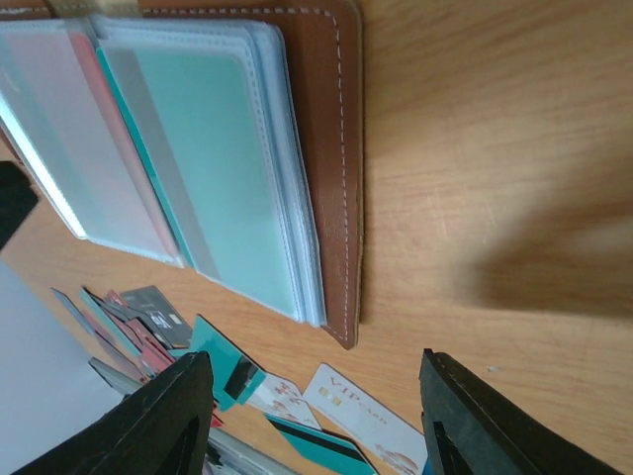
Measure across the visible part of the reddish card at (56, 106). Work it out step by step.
Actual span ≈ 9.6 cm
Edge pixels: (24, 22), (112, 248)
Span in the image = √((112 - 24)² + (248 - 22)²) = 243 px
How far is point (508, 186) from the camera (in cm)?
7.6
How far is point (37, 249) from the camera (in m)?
0.394
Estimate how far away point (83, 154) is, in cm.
14.1
